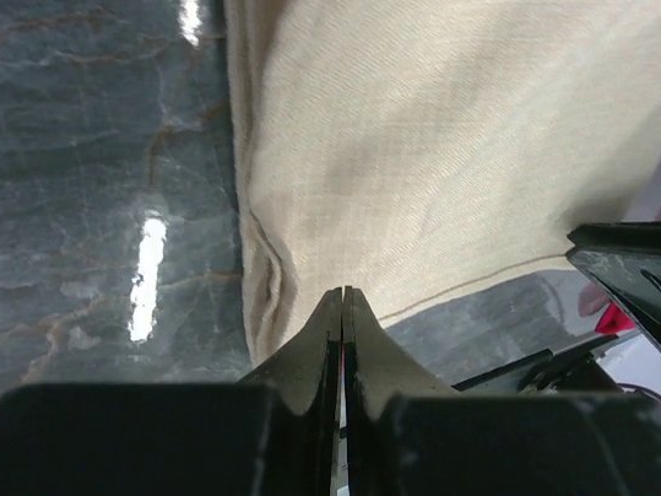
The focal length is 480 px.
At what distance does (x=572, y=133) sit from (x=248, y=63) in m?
0.17

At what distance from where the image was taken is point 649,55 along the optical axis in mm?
198

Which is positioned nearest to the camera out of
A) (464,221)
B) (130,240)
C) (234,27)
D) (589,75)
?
(234,27)

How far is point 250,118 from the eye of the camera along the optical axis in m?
0.13

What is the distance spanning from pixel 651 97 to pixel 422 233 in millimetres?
136

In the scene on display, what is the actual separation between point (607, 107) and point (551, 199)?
5.4cm

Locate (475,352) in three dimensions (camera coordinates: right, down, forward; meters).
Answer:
(0.118, 0.086, 0.390)

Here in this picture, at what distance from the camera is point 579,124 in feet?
0.71

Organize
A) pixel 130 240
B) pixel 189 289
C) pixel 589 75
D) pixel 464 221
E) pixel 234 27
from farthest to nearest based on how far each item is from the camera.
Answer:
pixel 464 221 > pixel 589 75 > pixel 189 289 > pixel 130 240 > pixel 234 27

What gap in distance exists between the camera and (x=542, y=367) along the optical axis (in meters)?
0.54

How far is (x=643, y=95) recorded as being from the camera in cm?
22.1

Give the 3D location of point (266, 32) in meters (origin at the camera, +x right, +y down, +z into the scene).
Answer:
(-0.015, -0.052, 0.115)

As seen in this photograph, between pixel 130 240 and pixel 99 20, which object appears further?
pixel 130 240

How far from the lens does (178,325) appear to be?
182 millimetres

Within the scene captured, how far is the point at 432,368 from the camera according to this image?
363 mm

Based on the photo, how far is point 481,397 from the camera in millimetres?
33

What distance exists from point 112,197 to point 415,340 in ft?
0.73

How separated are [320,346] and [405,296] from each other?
15.4cm

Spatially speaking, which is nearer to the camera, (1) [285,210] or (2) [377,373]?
(2) [377,373]

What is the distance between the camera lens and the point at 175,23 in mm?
107

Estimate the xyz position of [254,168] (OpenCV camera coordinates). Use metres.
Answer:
(-0.022, -0.023, 0.142)

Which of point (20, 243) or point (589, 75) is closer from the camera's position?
point (20, 243)

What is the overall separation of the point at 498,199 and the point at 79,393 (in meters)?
0.22
